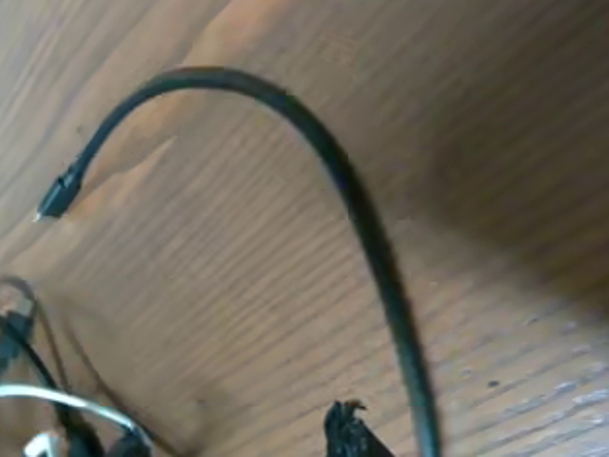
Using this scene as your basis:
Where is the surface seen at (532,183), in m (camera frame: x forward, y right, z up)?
(0.143, 0.048, 0.009)

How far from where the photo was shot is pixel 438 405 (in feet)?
0.510

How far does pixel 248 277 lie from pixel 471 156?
75 mm

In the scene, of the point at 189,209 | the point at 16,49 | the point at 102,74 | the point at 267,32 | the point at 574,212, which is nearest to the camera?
the point at 574,212

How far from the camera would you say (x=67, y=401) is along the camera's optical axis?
0.248 meters

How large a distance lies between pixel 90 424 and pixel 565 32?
0.210 metres

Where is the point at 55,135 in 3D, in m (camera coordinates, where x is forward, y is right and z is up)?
(0.254, -0.104, 0.039)

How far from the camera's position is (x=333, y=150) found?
0.172m

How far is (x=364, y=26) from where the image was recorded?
0.166 metres

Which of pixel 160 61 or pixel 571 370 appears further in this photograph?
pixel 160 61

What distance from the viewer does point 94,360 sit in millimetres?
240

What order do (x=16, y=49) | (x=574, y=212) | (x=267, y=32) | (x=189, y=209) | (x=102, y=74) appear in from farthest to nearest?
(x=16, y=49)
(x=102, y=74)
(x=189, y=209)
(x=267, y=32)
(x=574, y=212)

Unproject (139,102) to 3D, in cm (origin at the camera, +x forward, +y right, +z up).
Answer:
(22.0, -5.9, 4.5)

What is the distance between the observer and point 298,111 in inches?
7.05

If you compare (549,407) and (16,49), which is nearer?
(549,407)

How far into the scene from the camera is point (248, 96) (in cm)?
19.0

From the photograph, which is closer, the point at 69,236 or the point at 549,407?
the point at 549,407

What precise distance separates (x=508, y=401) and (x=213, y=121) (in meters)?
0.117

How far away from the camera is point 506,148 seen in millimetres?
146

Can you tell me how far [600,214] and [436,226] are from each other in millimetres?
35

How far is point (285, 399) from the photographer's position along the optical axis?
0.183 meters

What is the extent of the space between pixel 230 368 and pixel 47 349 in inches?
4.33

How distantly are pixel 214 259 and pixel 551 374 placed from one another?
0.335 ft
